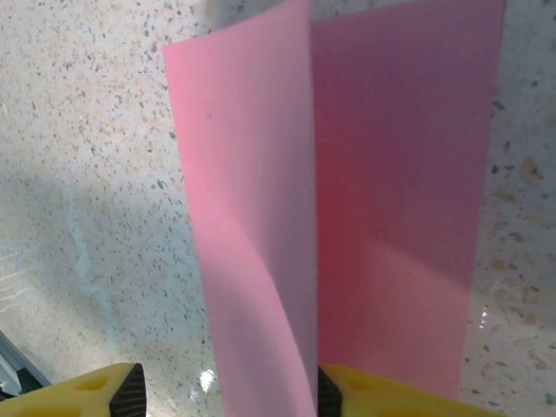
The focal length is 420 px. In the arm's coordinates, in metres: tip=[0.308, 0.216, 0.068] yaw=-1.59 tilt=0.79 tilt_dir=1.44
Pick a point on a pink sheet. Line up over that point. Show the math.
Pink sheet: pixel (404, 72)
Going straight down, the gripper lands at: (353, 291)
Gap right in the picture ~ 0.007 m
Gap up in the picture ~ 0.065 m
Picture right, in the arm's axes = (cos(yaw), sin(yaw)) = (cos(-1.59), sin(-1.59)) = (-0.019, -1.000)
Picture up, in the arm's axes = (-sin(yaw), cos(yaw)) = (1.000, -0.019)
Move = gap right * picture right + gap up * picture up = 0.007 * (-0.019, -1.000) + 0.065 * (1.000, -0.019) = (0.065, -0.008) m
New position = tip + move = (0.308, 0.216) + (0.065, -0.008) = (0.373, 0.208) m
Distance to move = sqrt(0.065**2 + (-0.008)**2) = 0.065 m
Already lined up (within 0.02 m)? 0.065 >= 0.02, so no
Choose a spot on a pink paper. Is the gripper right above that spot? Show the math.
Pink paper: pixel (240, 79)
Going straight down, the gripper lands at: (353, 291)
Gap right in the picture ~ -0.046 m
Gap up in the picture ~ 0.062 m
Picture right, in the arm's axes = (cos(yaw), sin(yaw)) = (cos(-1.59), sin(-1.59)) = (-0.019, -1.000)
Picture up, in the arm's axes = (-sin(yaw), cos(yaw)) = (1.000, -0.019)
Move = gap right * picture right + gap up * picture up = -0.046 * (-0.019, -1.000) + 0.062 * (1.000, -0.019) = (0.063, 0.045) m
New position = tip + move = (0.308, 0.216) + (0.063, 0.045) = (0.371, 0.261) m
Distance to move = sqrt(0.063**2 + 0.045**2) = 0.077 m
Lined up (within 0.02 m)? 0.077 >= 0.02, so no
